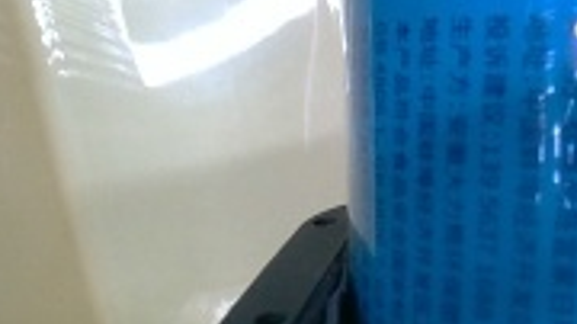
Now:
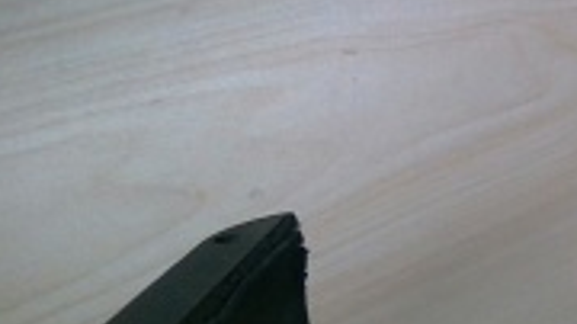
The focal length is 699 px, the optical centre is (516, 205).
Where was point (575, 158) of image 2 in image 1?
out of view
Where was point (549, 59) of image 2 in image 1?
out of view
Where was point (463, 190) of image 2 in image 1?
out of view
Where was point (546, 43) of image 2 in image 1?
out of view
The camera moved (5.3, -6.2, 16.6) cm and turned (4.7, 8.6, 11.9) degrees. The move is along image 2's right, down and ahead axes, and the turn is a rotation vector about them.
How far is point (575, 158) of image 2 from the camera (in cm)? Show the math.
Same point in image 1: out of view, so can't triangulate
Depth ≈ 24.3 cm
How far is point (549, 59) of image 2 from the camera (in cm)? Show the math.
Same point in image 1: out of view, so can't triangulate
Depth ≈ 24.1 cm
